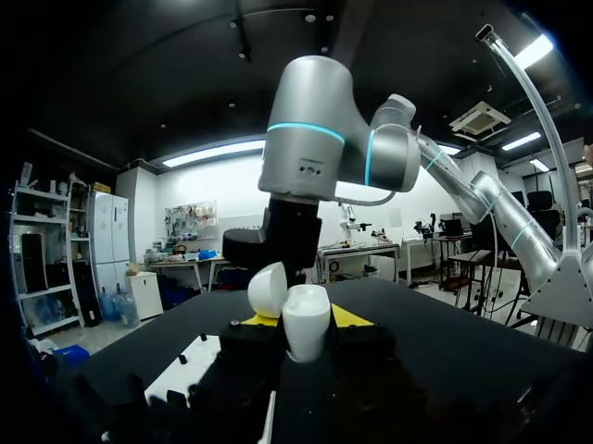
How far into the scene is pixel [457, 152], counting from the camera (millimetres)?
3090
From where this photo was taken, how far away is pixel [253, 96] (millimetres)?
2479
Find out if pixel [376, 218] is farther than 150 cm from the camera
Yes.
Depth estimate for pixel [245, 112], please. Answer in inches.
107.3
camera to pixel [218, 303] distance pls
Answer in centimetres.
51.2
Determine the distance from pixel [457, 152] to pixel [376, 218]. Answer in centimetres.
259.3
